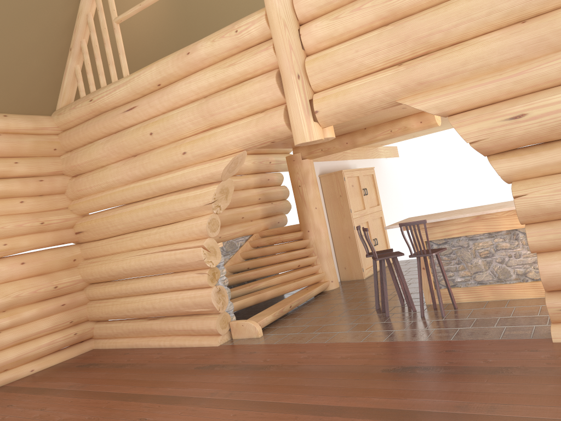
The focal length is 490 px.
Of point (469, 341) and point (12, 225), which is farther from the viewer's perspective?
point (12, 225)

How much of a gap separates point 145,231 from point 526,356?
593 cm

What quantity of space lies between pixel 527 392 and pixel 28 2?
28.1 feet

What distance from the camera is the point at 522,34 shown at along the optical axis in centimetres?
474

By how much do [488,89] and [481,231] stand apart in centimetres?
241

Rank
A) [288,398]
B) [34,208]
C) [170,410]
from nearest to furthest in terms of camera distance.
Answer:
1. [288,398]
2. [170,410]
3. [34,208]

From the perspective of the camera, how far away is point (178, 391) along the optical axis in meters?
5.63

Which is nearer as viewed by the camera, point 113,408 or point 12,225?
point 113,408

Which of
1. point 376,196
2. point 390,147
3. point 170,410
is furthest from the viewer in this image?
point 390,147

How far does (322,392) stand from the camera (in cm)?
475

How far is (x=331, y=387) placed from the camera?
15.8 ft

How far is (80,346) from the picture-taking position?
8.84m

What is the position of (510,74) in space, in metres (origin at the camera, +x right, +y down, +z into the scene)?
(2.31, -1.36, 4.86)

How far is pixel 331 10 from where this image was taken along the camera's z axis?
19.6ft

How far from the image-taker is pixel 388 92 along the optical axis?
18.2 feet

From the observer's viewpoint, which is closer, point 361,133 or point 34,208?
point 34,208

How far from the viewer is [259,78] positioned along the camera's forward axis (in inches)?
255

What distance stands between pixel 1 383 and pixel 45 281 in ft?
5.59

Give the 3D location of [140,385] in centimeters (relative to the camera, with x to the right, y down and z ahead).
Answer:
(-178, 222, 618)

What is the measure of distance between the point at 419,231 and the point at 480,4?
9.30 feet

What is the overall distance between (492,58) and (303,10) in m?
2.38

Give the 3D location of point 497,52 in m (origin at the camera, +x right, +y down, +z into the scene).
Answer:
(2.18, -1.58, 4.88)

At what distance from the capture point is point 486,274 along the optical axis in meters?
6.81
